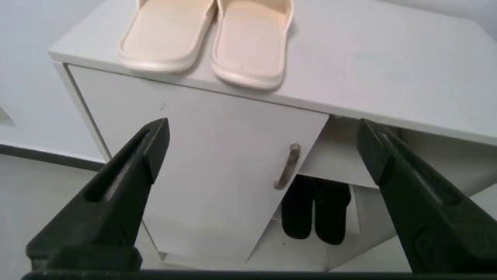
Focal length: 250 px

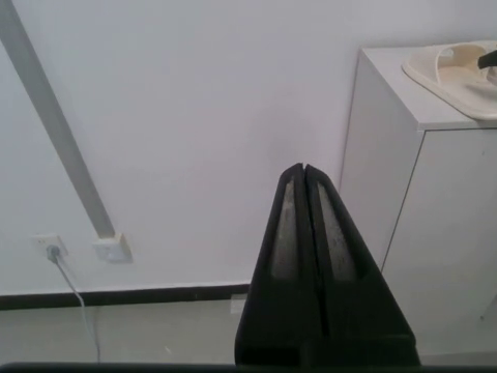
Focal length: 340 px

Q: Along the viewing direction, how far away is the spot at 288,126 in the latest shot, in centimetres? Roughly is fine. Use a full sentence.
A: Judging by eye, the spot at 288,126 in the latest shot is 59 cm from the camera.
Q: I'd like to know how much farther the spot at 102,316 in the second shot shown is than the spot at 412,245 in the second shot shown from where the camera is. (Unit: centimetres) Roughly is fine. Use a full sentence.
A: Along the optical axis, the spot at 102,316 in the second shot shown is offset behind the spot at 412,245 in the second shot shown by 46 cm.
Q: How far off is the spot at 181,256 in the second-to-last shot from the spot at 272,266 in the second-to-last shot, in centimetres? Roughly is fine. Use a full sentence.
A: The straight-line distance between the spot at 272,266 in the second-to-last shot and the spot at 181,256 in the second-to-last shot is 26 cm.
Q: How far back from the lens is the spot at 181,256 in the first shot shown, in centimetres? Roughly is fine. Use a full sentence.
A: Judging by eye, the spot at 181,256 in the first shot shown is 71 cm from the camera.
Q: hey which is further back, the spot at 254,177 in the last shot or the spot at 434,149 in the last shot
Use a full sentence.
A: Between the spot at 254,177 in the last shot and the spot at 434,149 in the last shot, the object deeper in the scene is the spot at 254,177 in the last shot.
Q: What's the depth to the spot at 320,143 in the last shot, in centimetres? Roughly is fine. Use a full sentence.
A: The range from the camera to the spot at 320,143 in the last shot is 61 cm.
